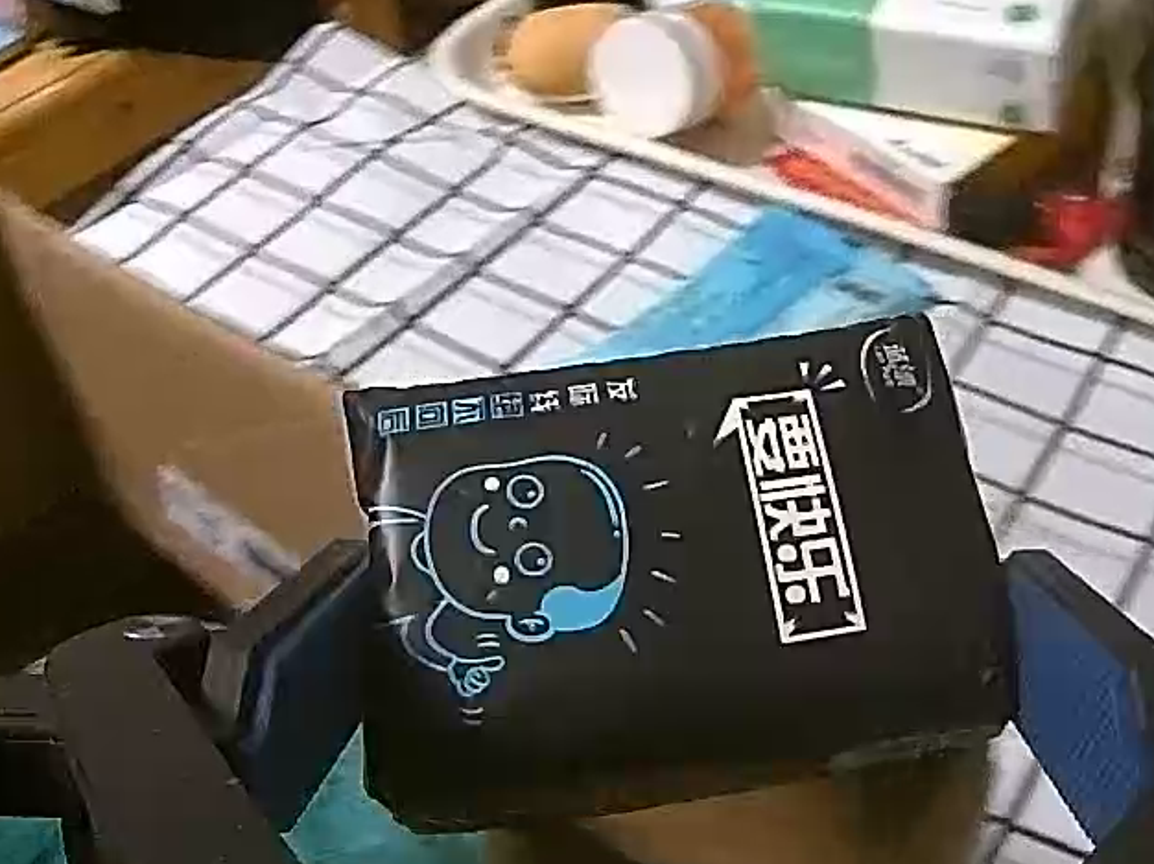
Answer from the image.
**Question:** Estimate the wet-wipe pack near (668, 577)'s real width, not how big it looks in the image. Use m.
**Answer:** approx. 0.055 m

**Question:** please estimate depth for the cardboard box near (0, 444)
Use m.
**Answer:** approx. 0.316 m

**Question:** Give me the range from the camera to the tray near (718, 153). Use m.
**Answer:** approx. 0.615 m

